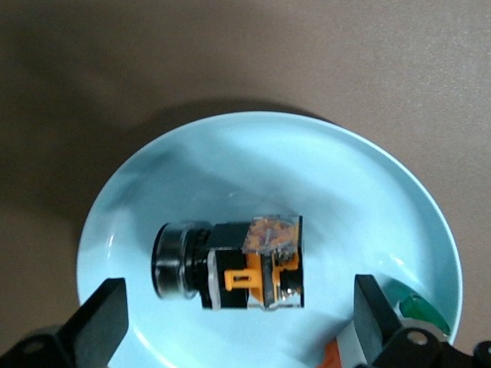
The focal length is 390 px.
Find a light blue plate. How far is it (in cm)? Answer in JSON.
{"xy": [236, 167], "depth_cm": 18.6}
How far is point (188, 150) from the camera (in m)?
0.18
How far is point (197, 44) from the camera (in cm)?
17.6
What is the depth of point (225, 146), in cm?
18.2
